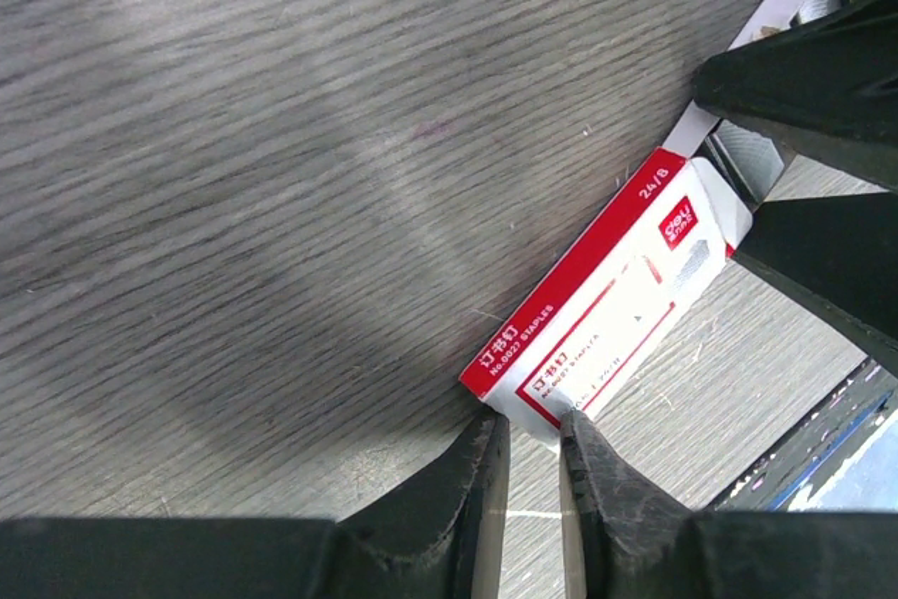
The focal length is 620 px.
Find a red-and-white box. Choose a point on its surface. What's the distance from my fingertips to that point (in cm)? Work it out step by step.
Where the fingertips would meet: pixel (527, 418), depth ~ 14.9 cm
Red-and-white box: pixel (640, 266), depth ~ 13.6 cm
Ahead = object depth - fingertip depth = 13.6 - 14.9 = -1.3 cm
Right of the fingertips ~ 2.5 cm
Down from the fingertips ~ -3.5 cm
Distance = sqrt(ahead**2 + right**2 + down**2) = sqrt((-1.3)**2 + 2.5**2 + (-3.5)**2) = 4.5 cm
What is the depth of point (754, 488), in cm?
32.5
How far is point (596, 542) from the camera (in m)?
0.066
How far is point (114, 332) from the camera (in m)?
0.085
